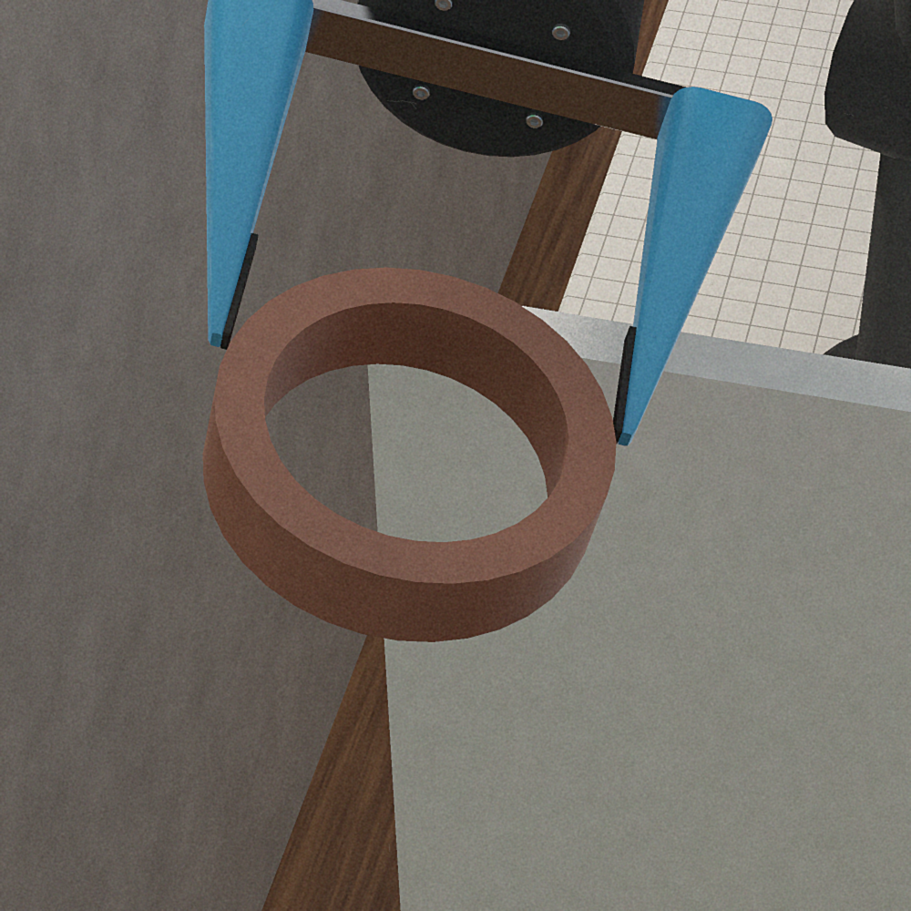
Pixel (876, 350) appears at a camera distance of 40 inches.
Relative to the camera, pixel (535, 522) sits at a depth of 24 inches.
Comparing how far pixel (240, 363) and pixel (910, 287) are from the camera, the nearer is pixel (240, 363).
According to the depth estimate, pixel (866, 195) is 48 inches from the camera.
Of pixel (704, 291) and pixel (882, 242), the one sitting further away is pixel (704, 291).
